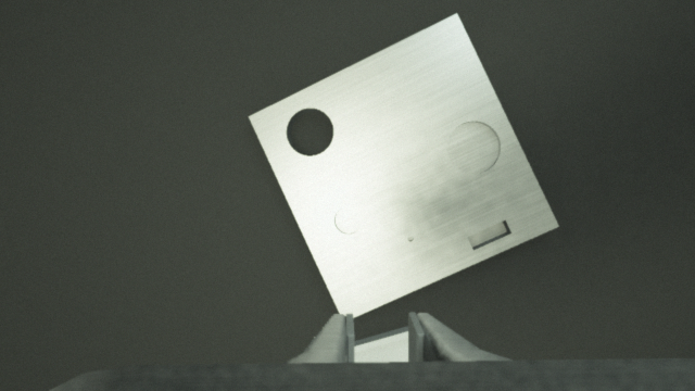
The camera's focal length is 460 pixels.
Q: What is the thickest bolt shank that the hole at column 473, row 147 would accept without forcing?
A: 1.7 inches.
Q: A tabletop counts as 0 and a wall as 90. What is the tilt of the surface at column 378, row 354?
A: 0 degrees.
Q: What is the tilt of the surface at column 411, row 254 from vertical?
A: 90 degrees.
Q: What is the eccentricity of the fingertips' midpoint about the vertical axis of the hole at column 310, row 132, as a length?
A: 4.4 inches.
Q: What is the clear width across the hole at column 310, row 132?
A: 1.6 inches.
